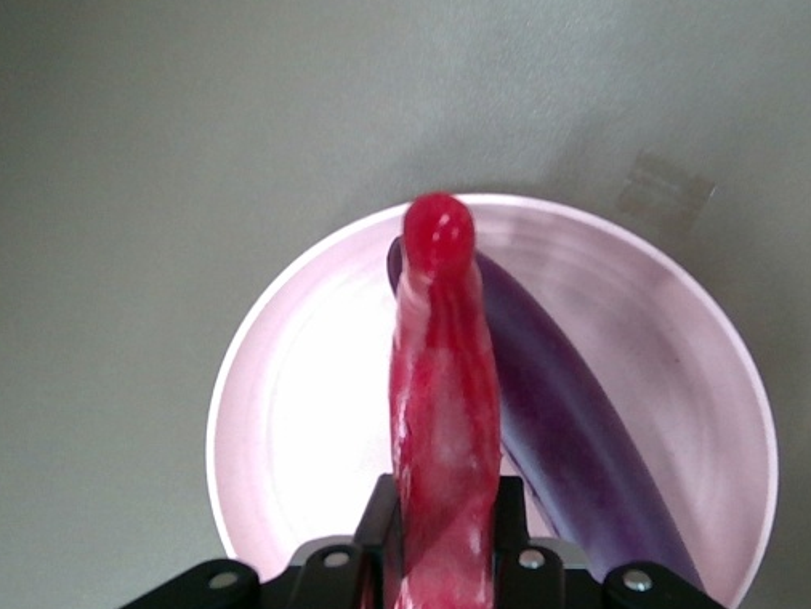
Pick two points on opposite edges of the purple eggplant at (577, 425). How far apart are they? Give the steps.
True size ≈ 3.4 cm
Endpoints: (515, 462), (611, 405)
Apparent size = √((611 − 515)² + (462 − 405)²) = 112 px
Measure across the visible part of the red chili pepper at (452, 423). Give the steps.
True size ≈ 2.5 cm
Endpoints: (391, 425), (499, 422)
Apparent size = √((499 − 391)² + (425 − 422)²) = 108 px
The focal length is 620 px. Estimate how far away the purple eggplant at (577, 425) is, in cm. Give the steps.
Depth = focal length × true size ÷ apparent size = 620 × 3.4 ÷ 112 = 18.8 cm
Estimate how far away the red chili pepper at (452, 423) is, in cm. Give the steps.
Depth = focal length × true size ÷ apparent size = 620 × 2.5 ÷ 108 = 14.4 cm
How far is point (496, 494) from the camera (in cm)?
14.7
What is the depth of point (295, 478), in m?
0.238
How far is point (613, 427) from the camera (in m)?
0.185
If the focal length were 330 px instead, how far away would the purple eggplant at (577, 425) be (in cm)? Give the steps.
Depth = focal length × true size ÷ apparent size = 330 × 3.4 ÷ 112 = 10.0 cm
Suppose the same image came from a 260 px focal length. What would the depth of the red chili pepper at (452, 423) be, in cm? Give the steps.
Depth = focal length × true size ÷ apparent size = 260 × 2.5 ÷ 108 = 6.0 cm
